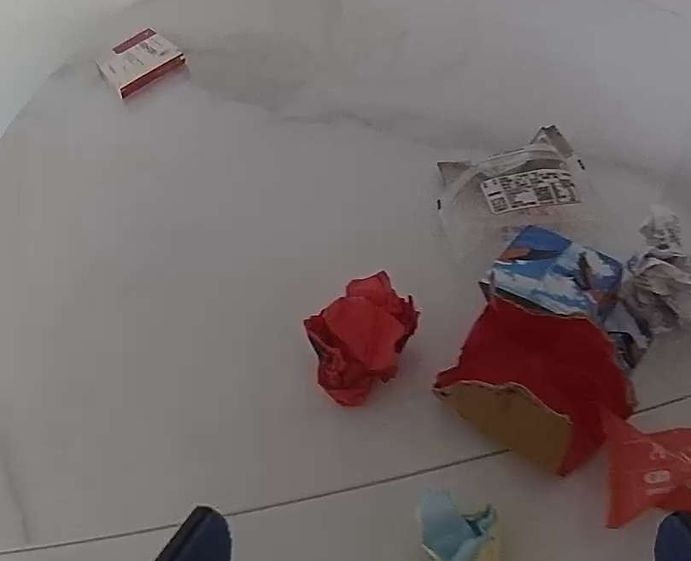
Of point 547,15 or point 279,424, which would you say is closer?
point 279,424

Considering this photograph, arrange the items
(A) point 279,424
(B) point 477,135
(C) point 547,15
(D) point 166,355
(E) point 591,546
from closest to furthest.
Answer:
(E) point 591,546 < (A) point 279,424 < (D) point 166,355 < (B) point 477,135 < (C) point 547,15

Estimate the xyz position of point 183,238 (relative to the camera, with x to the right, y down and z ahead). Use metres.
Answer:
(-0.116, -0.032, 0.363)

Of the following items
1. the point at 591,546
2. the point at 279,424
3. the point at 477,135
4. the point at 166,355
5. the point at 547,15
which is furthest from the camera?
the point at 547,15

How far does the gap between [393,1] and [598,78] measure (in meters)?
0.26

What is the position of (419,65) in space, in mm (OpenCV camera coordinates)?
(60, -199, 452)

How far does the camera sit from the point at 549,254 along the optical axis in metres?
0.26

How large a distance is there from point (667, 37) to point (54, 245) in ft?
2.10

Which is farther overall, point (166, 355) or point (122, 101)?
point (122, 101)

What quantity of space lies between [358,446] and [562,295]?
0.411 feet

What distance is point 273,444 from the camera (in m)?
0.26

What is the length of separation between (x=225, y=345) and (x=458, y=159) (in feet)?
0.67

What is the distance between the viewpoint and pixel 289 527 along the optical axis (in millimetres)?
233

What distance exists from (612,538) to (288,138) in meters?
0.36

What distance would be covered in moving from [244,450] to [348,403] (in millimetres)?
61

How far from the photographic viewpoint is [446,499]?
0.668ft

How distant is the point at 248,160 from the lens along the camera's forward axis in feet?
1.32

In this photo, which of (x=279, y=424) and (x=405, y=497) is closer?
(x=405, y=497)

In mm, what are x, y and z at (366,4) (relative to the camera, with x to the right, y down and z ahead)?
(11, -323, 556)

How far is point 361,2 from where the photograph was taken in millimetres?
564

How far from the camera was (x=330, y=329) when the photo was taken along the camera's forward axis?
251 mm

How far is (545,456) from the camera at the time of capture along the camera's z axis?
20.8 cm

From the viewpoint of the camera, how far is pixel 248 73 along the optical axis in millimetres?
491
